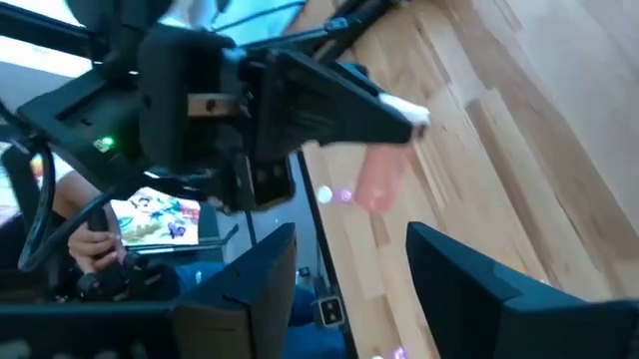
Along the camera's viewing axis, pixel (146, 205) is 2000 mm out.
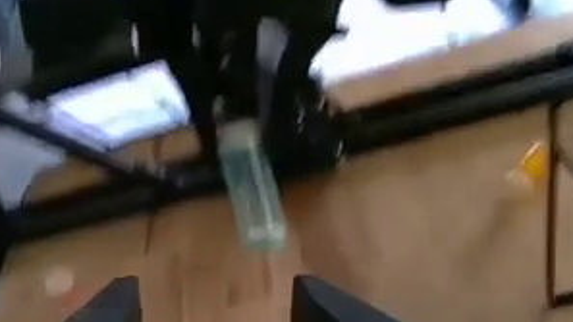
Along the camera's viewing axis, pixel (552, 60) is 764 mm out.
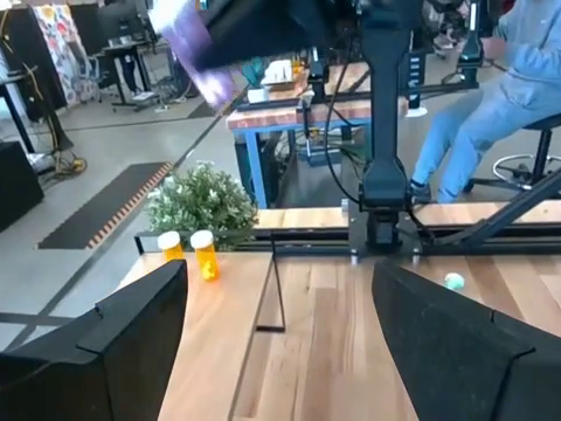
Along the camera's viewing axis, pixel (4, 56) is 3625 mm out.
